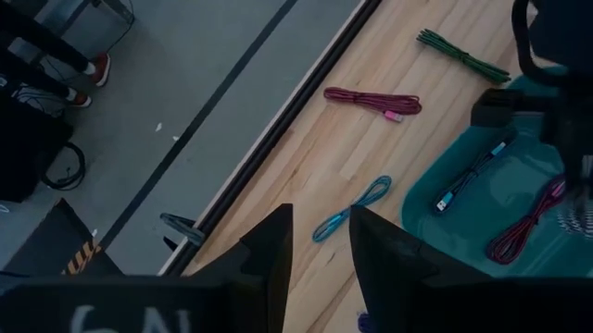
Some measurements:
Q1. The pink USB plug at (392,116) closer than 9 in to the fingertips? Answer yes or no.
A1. No.

